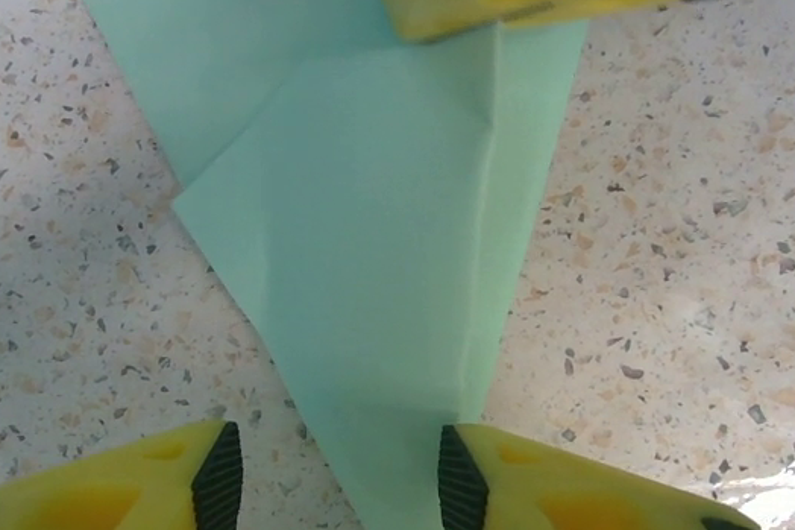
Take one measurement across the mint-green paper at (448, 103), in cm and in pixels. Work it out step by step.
Actual size: about 9.3 cm
Edges: (203, 248), (582, 25)
Size in the image = sqrt((582 - 203)^2 + (248 - 25)^2) = 440 px
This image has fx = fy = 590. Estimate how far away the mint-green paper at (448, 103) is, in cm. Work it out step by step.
Distance = focal length * actual size / size in the image = 590 * 9.3 / 440 = 12.5 cm
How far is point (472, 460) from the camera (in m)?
0.07
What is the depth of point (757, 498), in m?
0.11
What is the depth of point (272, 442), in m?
0.12
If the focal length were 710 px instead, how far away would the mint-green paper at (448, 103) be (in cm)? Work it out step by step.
Distance = focal length * actual size / size in the image = 710 * 9.3 / 440 = 15.0 cm
